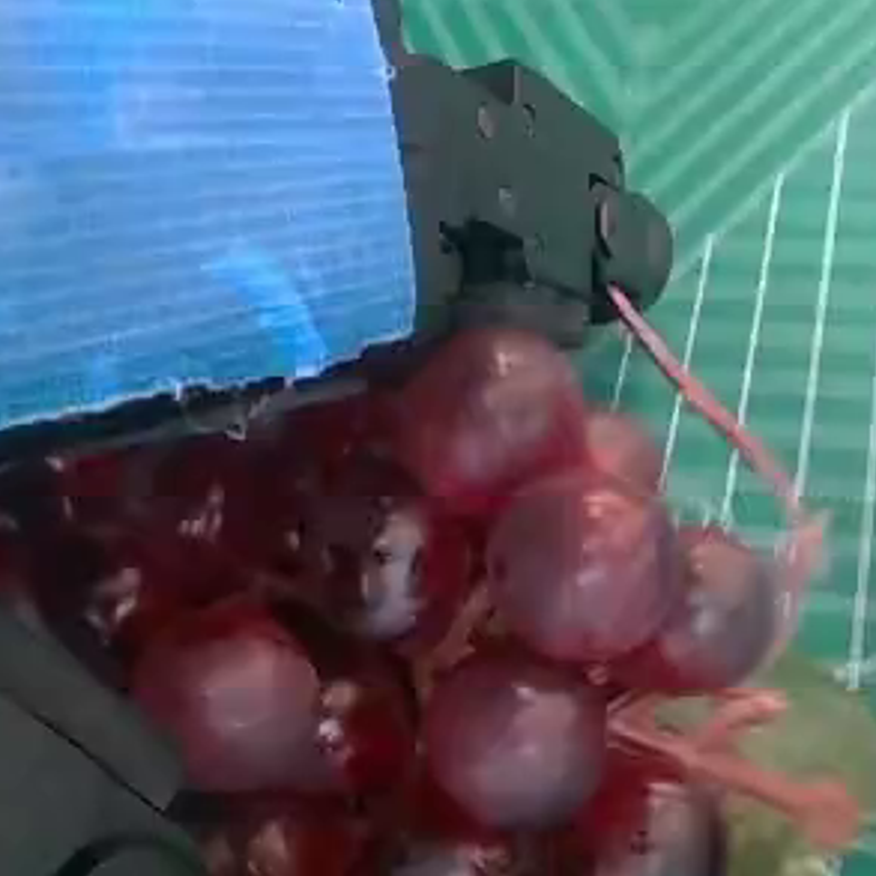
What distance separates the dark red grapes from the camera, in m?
0.106
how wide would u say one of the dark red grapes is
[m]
0.016
